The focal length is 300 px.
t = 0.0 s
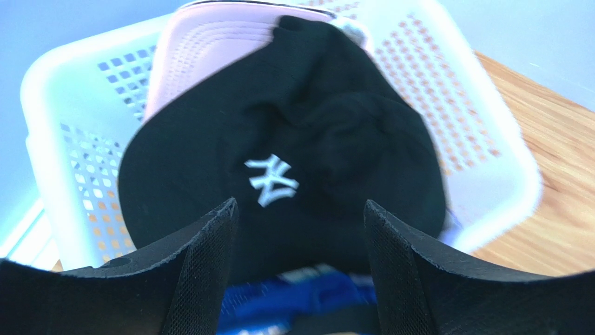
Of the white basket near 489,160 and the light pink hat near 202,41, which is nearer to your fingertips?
The light pink hat
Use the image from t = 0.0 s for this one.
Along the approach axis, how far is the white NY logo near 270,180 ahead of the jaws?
Roughly 1.6 inches
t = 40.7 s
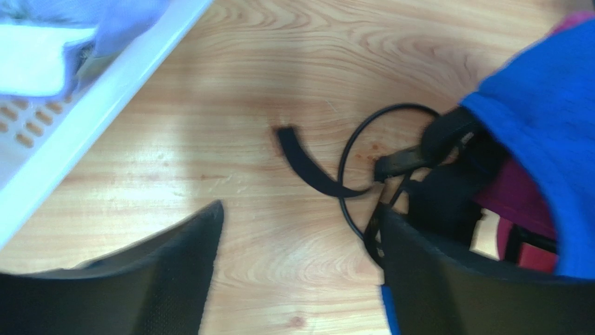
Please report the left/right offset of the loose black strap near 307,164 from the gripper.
Right 0.2 inches
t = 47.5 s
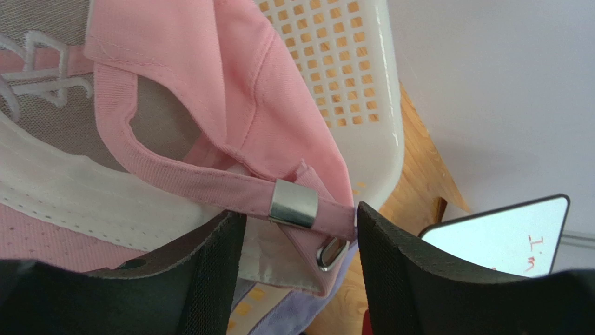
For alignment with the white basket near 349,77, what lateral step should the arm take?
Right 1.5 inches
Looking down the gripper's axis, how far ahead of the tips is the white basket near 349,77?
Roughly 5.1 inches
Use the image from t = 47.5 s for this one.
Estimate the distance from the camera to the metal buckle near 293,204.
Roughly 5.0 inches
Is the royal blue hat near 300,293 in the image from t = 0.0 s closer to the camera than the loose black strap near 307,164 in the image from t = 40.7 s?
Yes
